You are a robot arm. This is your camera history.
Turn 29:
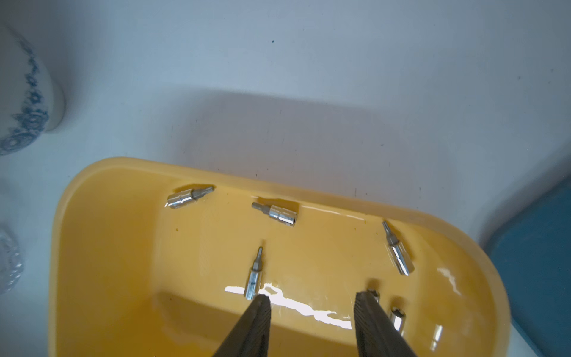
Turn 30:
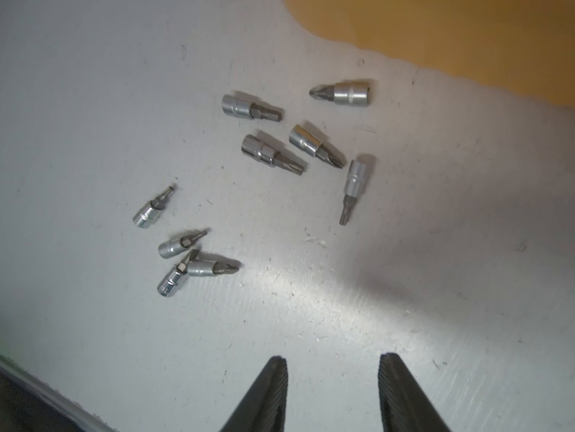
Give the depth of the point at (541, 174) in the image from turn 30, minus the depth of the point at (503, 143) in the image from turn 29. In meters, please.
-0.039 m
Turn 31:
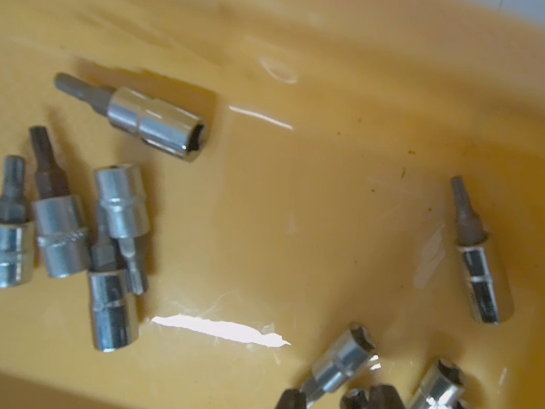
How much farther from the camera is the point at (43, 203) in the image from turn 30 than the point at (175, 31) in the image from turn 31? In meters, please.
0.107 m
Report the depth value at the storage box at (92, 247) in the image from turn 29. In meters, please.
about 0.140 m
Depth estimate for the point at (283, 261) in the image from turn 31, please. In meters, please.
about 0.107 m
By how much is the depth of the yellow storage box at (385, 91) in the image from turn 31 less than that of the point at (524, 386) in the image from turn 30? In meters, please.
0.024 m
